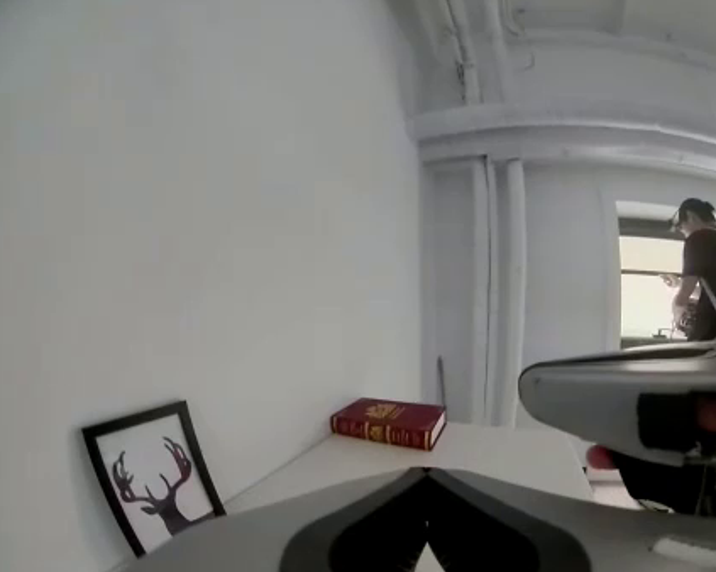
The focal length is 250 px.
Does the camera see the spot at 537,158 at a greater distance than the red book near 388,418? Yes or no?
Yes.

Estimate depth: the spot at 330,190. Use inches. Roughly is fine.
28 inches.

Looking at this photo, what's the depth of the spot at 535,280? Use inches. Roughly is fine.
That's 50 inches.

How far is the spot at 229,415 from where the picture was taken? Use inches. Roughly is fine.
16 inches or so.

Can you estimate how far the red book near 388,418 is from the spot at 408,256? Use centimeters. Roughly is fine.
roughly 80 centimeters

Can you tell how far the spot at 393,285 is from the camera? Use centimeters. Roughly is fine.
Roughly 104 centimeters from the viewpoint.

